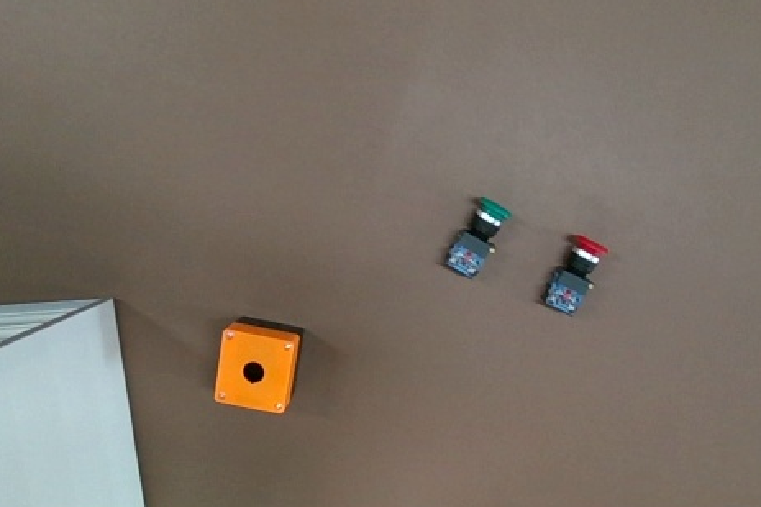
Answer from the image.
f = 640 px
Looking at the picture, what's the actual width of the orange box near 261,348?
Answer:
7.7 cm.
